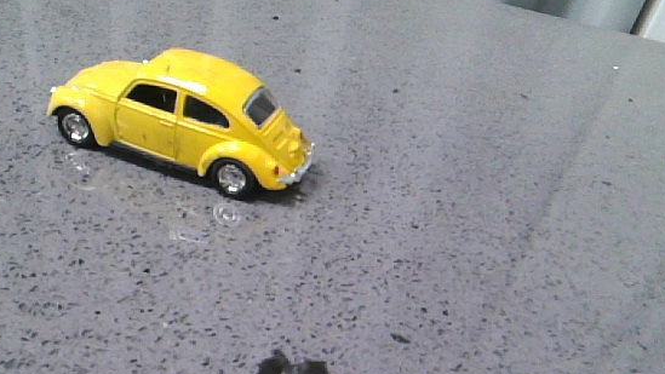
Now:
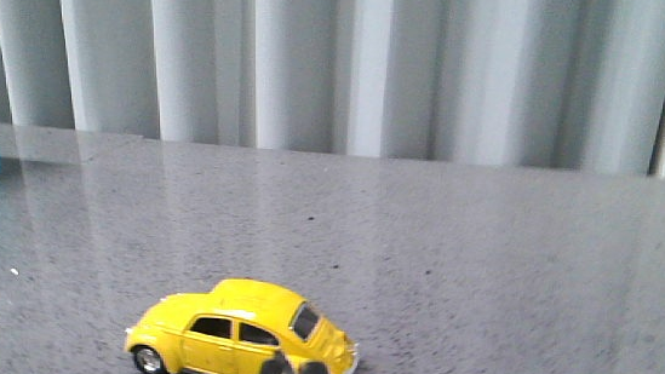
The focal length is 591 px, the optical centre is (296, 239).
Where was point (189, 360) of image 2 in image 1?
[123, 132]
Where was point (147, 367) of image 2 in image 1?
[72, 135]
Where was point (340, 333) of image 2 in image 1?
[297, 130]
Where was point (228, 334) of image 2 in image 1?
[171, 107]
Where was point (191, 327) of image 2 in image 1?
[129, 94]
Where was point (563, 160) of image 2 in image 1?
[550, 4]
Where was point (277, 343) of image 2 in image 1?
[228, 125]
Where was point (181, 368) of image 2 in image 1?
[112, 141]
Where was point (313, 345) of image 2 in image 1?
[266, 134]
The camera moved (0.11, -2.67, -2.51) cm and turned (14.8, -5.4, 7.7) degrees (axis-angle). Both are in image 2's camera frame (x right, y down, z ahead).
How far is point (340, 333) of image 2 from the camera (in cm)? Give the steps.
Match in image 1: (297, 130)
Lens distortion: small
Without the rotation = (297, 130) rotated by (-14.8, 5.4, -7.7) degrees = (348, 281)
Shift in y = 281 − 333 = -52 px
Pixels from centre = 281 − 239 = 42 px
Depth = (focal length × move down − pixels from centre × move ahead) / shift = (591 × (-2.67) − 42 × (-2.51)) / (-52) = (-1577.97 − (-105.42)) / (-52) = -1472.55 / (-52) = 28.3 cm
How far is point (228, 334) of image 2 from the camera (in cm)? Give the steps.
Match in image 1: (171, 107)
Lens distortion: small
Without the rotation = (171, 107) rotated by (-14.8, 5.4, -7.7) degrees = (224, 276)
Shift in y = 276 − 334 = -58 px
Pixels from centre = 276 − 239 = 37 px
Depth = (focal length × move down − pixels from centre × move ahead) / shift = (591 × (-2.67) − 37 × (-2.51)) / (-58) = (-1577.97 − (-92.87)) / (-58) = -1485.1 / (-58) = 25.6 cm
